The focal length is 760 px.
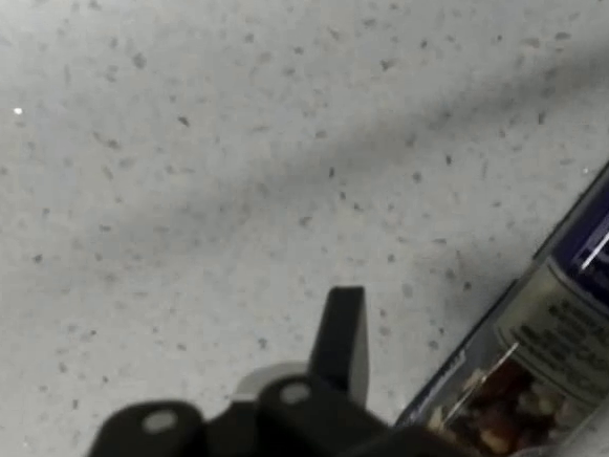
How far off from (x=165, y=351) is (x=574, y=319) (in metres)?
0.109

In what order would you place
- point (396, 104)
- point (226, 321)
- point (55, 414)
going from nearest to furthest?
point (396, 104)
point (226, 321)
point (55, 414)

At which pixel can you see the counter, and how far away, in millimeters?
(65, 275), 212 millimeters

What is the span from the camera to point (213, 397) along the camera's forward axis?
8.50 inches

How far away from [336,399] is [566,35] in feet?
0.335

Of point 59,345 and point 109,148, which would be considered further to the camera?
point 59,345

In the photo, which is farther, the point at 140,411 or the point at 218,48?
the point at 218,48

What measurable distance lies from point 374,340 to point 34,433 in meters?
0.103

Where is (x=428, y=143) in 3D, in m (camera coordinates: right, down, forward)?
(0.029, -0.020, 0.179)

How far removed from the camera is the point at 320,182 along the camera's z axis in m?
0.189

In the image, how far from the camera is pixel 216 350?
0.210 meters

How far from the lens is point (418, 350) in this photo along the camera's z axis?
198 mm

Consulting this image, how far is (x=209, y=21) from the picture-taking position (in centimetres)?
18.1

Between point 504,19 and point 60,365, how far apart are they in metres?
0.149

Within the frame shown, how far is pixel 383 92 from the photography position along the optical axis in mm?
178

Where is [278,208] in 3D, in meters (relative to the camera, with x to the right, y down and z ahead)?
(-0.006, -0.005, 0.193)

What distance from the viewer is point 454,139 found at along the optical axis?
17.8 centimetres

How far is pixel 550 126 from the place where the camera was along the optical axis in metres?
0.172
